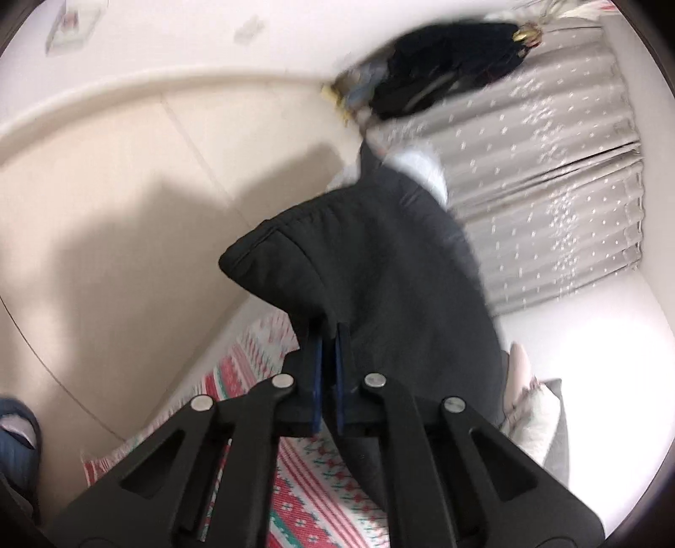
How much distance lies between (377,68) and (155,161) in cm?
139.0

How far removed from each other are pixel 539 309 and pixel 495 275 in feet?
2.438

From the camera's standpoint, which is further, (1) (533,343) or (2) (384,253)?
(1) (533,343)

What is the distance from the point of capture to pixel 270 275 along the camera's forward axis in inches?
4.91

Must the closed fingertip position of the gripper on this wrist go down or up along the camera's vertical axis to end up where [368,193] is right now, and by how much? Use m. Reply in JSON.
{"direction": "up", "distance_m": 0.093}

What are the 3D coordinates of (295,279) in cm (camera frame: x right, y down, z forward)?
(-1.6, 0.7, 12.6)

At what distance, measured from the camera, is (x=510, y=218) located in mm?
1662

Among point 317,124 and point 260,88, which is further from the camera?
point 317,124

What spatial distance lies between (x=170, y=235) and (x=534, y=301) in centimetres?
287.8

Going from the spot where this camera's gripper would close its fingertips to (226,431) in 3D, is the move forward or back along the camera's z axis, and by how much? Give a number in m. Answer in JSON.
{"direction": "back", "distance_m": 0.070}

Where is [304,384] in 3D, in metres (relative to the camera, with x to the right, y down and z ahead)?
(-0.007, 0.037, 0.075)

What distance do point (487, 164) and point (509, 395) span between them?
155.1 cm

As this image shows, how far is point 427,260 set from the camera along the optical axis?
0.611 ft

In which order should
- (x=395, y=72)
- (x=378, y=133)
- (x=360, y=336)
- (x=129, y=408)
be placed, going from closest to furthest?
(x=360, y=336)
(x=129, y=408)
(x=395, y=72)
(x=378, y=133)

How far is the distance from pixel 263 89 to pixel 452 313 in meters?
1.160

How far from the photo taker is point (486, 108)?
1.256 m

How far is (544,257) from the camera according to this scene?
172.8cm

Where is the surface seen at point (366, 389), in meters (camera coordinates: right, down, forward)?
(0.011, 0.037, 0.070)

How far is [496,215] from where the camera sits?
5.539ft

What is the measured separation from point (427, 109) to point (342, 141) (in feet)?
2.002

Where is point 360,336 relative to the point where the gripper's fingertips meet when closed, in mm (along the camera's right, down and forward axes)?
(19, 8, 20)

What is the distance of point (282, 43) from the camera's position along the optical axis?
71.4 centimetres

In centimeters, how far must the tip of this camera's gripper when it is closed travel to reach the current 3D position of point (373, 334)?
3.6

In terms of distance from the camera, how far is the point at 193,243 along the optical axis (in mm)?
515

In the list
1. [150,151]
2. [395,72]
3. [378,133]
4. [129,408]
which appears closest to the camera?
[129,408]

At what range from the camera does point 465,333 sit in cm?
17.0

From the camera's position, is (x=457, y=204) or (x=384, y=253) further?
(x=457, y=204)
